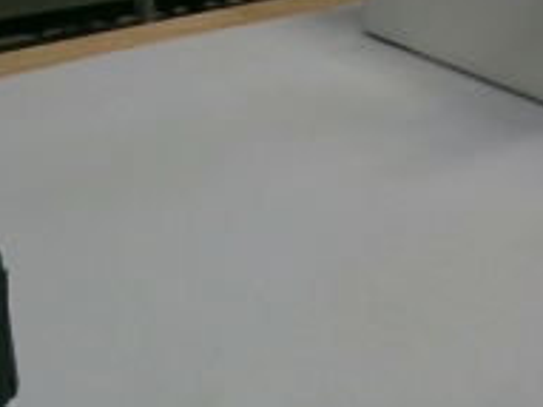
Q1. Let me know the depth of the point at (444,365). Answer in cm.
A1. The camera is 22.4 centimeters from the point at (444,365).

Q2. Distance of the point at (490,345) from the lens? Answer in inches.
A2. It's roughly 9.2 inches from the lens.

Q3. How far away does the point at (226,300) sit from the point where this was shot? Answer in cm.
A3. The point at (226,300) sits about 24.6 centimeters away.

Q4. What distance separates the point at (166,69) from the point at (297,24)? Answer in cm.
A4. Approximately 14.5 centimeters.

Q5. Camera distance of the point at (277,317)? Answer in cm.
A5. 24.0 centimeters, roughly.

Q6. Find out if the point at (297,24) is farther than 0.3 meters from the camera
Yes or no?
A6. Yes

